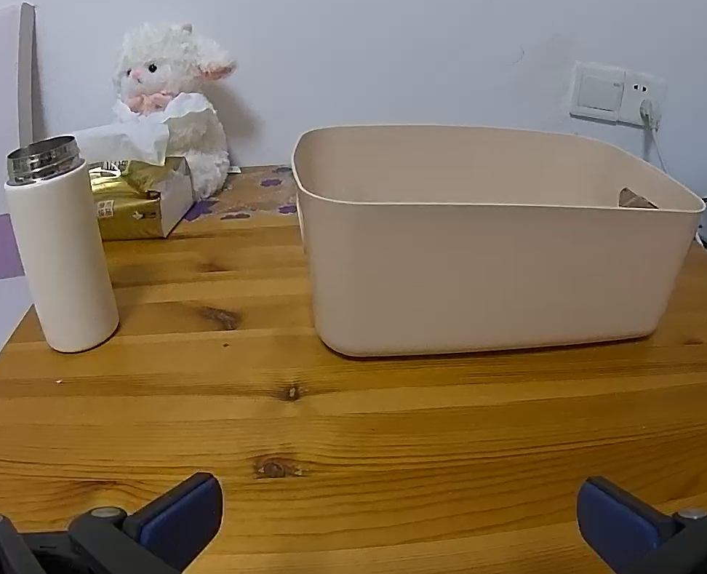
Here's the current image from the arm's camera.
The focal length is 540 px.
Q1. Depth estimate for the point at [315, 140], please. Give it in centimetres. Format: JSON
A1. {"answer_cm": 45.2}

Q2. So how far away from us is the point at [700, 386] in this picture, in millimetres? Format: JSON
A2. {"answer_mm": 338}

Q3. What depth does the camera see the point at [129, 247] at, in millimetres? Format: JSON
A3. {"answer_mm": 537}

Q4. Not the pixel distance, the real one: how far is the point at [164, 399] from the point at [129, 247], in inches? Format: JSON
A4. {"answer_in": 10.3}

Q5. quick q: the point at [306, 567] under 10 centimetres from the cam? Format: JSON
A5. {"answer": false}

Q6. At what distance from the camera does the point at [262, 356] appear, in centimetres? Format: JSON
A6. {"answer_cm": 37.1}

